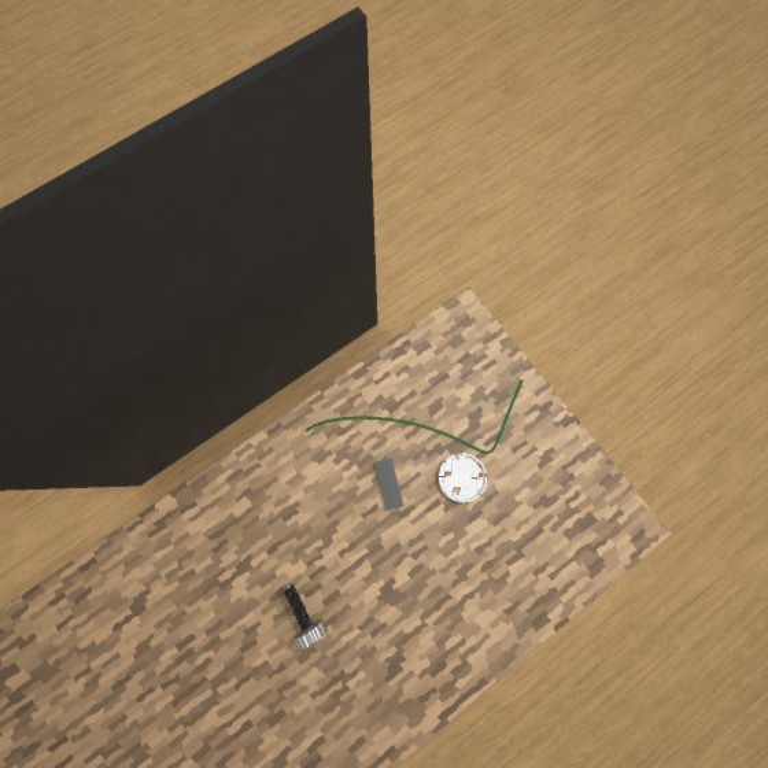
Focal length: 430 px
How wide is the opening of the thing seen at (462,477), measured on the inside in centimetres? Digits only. 7.3
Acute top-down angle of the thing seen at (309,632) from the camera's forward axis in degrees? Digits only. 29
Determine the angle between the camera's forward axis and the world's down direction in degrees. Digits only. 12
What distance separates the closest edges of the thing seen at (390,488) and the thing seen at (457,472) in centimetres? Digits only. 6.4
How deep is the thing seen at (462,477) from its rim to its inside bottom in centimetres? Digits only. 1.3
